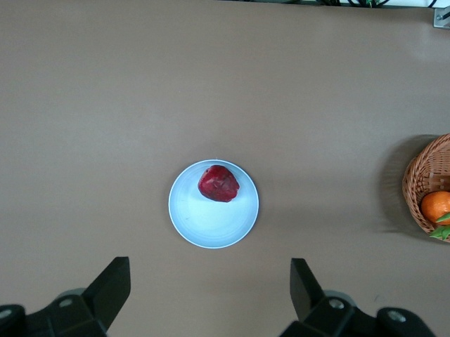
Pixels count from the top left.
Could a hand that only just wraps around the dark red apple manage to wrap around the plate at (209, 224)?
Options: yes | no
no
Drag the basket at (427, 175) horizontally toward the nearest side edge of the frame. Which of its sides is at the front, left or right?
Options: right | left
right
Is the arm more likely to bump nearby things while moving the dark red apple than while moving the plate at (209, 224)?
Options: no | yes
no
